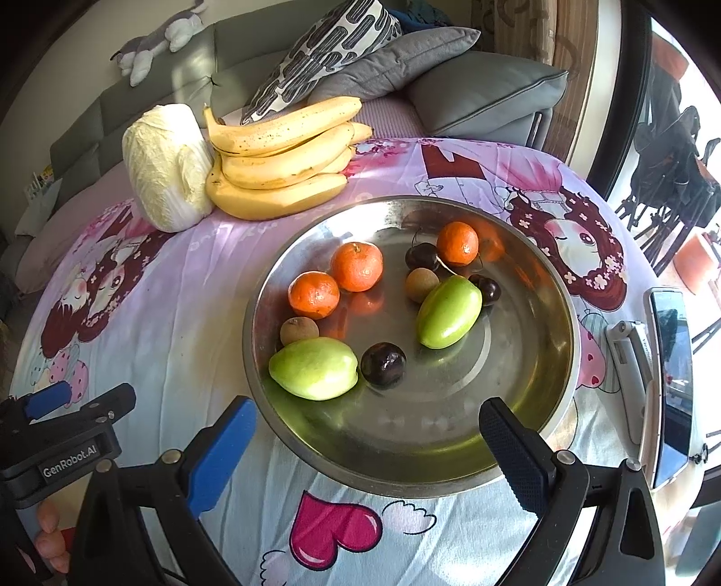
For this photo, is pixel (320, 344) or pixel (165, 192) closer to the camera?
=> pixel (320, 344)
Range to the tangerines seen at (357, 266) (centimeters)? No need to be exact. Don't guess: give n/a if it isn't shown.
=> 20 centimeters
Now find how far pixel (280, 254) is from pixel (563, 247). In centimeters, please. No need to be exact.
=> 27 centimeters
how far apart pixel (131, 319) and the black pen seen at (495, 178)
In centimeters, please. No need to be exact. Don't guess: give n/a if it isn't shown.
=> n/a
